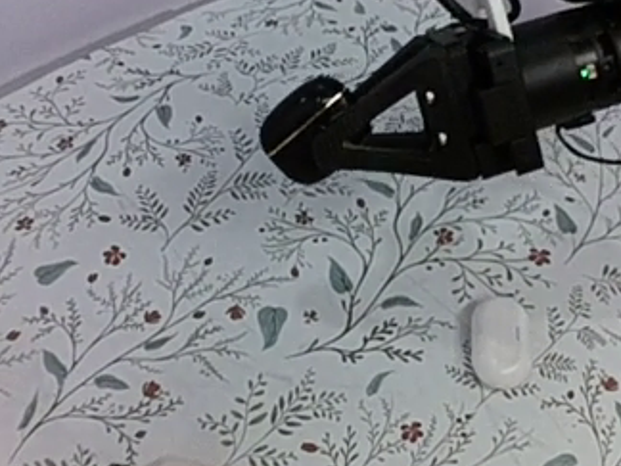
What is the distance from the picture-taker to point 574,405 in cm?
39.2

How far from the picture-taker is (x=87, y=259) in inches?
17.79

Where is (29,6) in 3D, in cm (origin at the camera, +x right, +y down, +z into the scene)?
(-27.2, -20.4, 55.8)

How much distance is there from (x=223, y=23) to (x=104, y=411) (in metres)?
0.429

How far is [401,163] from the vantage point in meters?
0.313

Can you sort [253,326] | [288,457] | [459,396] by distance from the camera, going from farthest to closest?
[253,326], [459,396], [288,457]

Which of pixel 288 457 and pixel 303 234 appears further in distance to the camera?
pixel 303 234

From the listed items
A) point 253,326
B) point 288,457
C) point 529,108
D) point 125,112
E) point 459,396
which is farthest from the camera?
point 125,112

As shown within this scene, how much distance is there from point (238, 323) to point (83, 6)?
0.376 meters

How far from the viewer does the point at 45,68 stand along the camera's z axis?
1.963 feet

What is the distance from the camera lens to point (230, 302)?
43.7cm

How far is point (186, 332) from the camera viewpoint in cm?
41.9

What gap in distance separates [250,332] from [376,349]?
0.270 feet

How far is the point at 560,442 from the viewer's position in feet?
1.232

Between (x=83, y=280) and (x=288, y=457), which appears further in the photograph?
(x=83, y=280)

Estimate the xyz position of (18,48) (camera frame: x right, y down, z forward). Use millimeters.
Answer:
(-286, -168, 574)

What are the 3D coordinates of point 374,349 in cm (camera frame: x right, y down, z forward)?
(4.0, 7.6, 41.8)

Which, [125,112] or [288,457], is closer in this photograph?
[288,457]

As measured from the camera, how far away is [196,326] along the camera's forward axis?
422 millimetres

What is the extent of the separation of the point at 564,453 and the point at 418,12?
514 millimetres

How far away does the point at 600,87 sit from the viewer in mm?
290

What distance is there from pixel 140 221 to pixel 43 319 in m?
0.105

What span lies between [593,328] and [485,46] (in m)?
0.250
